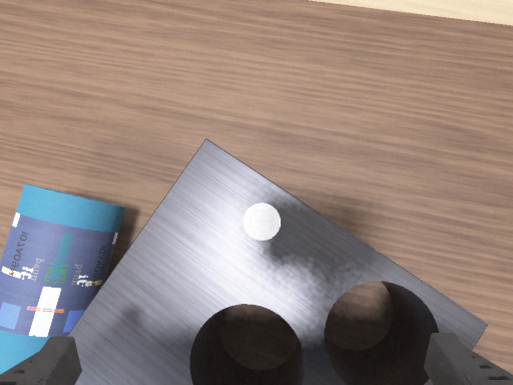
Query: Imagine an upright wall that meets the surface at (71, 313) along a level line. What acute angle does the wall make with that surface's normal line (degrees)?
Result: 62 deg
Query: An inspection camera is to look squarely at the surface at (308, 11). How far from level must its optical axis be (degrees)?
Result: 90 deg
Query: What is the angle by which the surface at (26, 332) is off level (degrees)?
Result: 24 deg
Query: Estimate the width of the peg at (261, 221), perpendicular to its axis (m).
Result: 0.015 metres
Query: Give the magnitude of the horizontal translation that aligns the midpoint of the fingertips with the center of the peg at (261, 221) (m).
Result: 0.042 metres
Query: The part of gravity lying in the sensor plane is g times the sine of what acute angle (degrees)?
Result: 10 deg
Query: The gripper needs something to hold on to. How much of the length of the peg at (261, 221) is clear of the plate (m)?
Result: 0.007 metres
